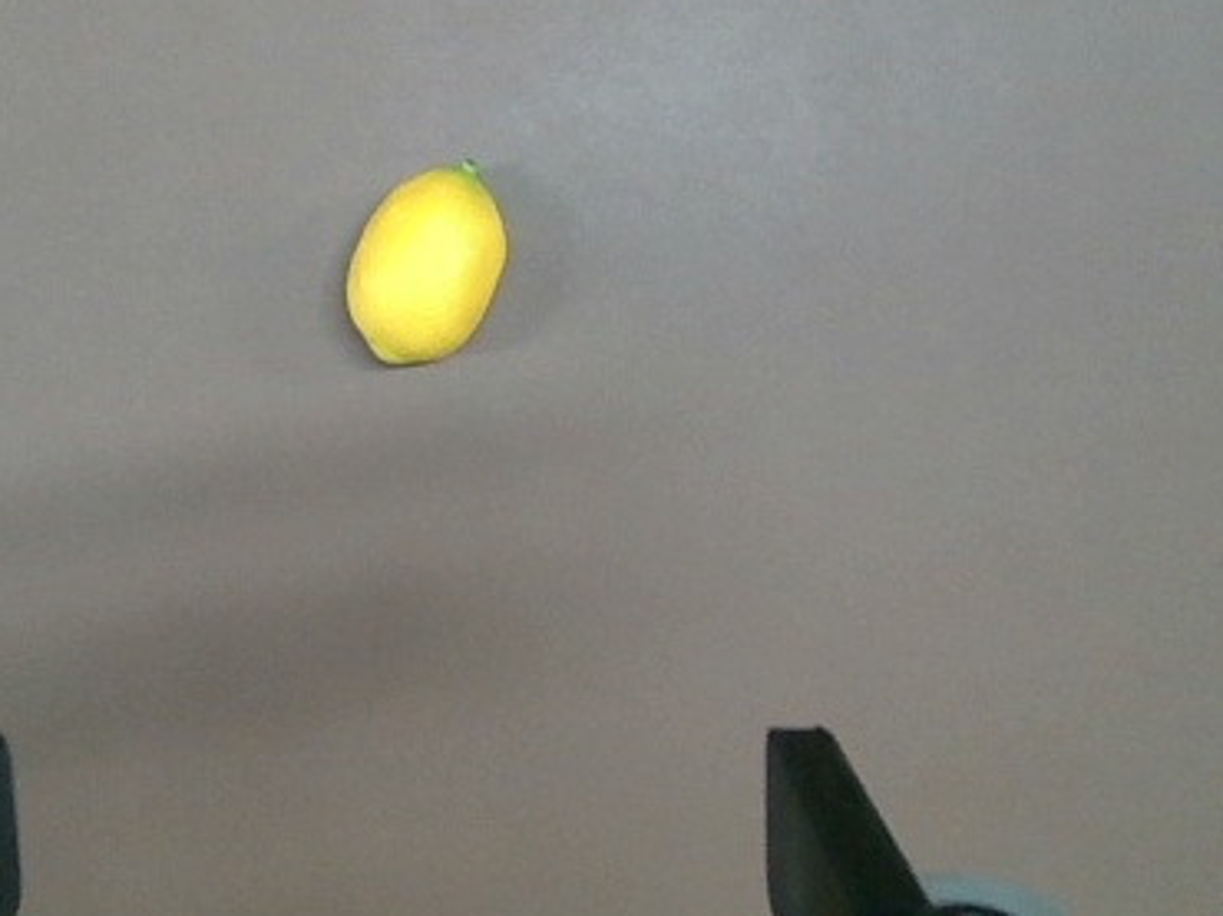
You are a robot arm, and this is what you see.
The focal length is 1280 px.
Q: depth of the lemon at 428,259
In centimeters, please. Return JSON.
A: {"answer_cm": 52.7}
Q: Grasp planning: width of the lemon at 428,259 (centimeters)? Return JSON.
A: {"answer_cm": 6.4}
